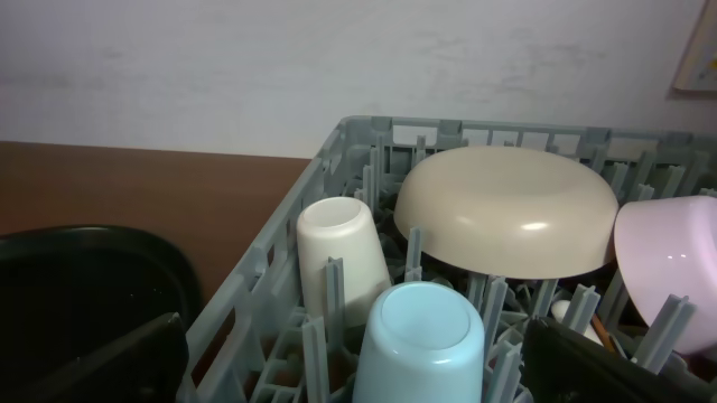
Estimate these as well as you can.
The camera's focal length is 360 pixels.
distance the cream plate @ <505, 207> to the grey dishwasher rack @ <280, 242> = 7.0 inches
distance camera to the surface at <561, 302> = 12.0 inches
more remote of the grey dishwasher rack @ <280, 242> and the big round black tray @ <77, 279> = the big round black tray
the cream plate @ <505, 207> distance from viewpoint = 11.3 inches
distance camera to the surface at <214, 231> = 17.7 inches
